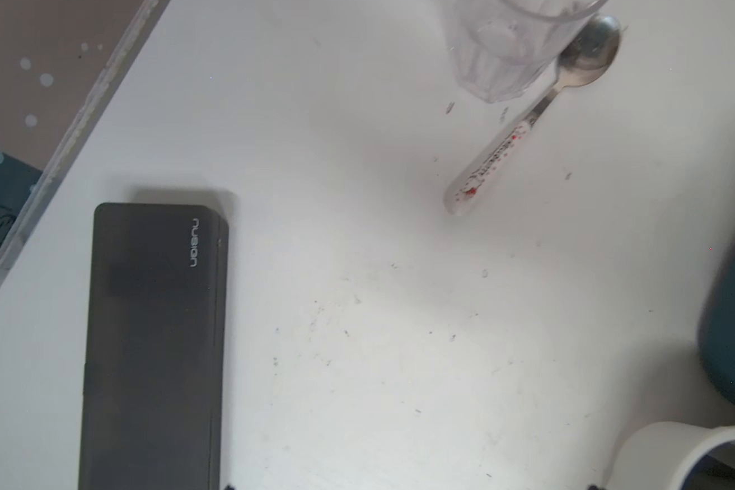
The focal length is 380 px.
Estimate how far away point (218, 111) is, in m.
0.258
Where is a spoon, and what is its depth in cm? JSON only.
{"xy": [586, 57], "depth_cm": 26.8}
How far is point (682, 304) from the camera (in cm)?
27.9
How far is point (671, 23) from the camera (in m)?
0.295
